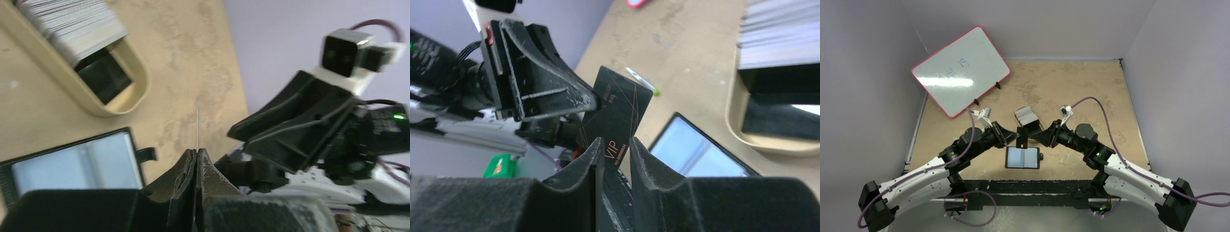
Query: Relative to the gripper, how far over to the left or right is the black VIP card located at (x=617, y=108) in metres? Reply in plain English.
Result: It comes to 0.001 meters right.
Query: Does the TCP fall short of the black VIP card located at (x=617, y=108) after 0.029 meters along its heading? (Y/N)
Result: Y.
